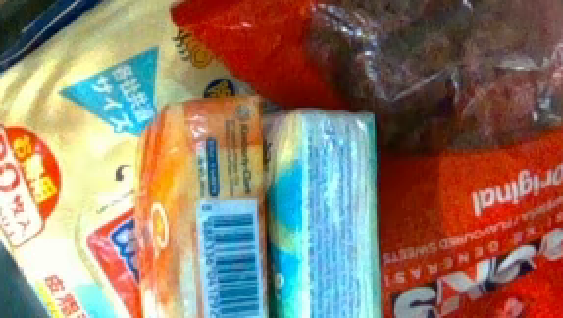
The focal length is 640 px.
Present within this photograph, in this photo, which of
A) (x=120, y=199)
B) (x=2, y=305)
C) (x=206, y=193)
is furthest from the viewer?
(x=2, y=305)

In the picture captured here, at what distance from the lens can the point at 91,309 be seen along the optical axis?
0.202 metres

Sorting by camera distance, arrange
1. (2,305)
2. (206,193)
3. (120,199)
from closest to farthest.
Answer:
(206,193) → (120,199) → (2,305)

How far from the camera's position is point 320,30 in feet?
0.617

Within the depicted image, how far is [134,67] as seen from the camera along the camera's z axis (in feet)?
0.647

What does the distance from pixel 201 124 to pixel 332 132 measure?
0.104ft

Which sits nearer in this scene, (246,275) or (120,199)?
(246,275)

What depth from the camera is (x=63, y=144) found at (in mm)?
199

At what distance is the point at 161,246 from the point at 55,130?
0.068m

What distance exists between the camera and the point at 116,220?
0.197 metres

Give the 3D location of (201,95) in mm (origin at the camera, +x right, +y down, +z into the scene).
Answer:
(-25, -19, 196)

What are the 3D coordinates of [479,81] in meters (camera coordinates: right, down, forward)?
(0.058, -0.023, 0.191)

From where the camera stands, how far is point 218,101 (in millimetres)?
158

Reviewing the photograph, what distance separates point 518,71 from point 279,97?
2.82 inches

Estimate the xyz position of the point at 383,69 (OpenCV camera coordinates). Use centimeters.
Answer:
(2.9, -2.6, 18.7)

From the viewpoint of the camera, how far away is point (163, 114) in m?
0.160

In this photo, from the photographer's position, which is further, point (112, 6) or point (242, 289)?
point (112, 6)

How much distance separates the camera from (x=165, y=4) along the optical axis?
0.196m

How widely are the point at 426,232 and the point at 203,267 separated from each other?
0.236 ft

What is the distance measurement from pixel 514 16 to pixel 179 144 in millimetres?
109

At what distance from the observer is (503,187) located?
19.1 cm

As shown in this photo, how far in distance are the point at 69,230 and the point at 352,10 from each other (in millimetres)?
111
